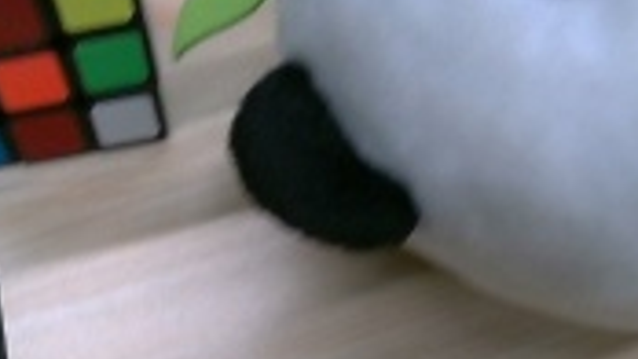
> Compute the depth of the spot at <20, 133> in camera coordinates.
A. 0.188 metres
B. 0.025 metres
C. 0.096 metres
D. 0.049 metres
A
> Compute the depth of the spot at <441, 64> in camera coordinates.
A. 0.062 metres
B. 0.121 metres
B
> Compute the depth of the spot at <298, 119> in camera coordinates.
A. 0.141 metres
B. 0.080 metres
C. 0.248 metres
A
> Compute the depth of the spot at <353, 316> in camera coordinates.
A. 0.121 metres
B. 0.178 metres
B
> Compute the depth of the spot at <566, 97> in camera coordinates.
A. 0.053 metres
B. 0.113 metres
B
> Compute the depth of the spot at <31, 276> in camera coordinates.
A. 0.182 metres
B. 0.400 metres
A
